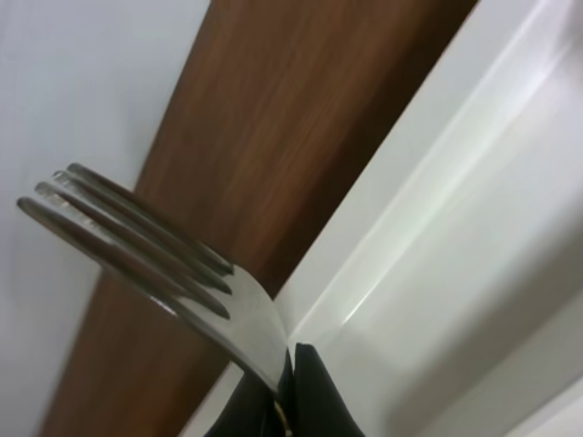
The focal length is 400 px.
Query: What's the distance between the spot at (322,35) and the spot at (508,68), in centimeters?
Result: 11.1 centimeters
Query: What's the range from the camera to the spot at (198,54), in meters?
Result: 0.291 meters
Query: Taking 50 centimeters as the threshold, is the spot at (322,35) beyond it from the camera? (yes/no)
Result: no
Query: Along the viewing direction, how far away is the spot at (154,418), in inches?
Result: 14.7 inches
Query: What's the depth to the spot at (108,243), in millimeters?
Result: 70 millimeters
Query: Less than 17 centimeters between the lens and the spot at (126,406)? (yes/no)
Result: no
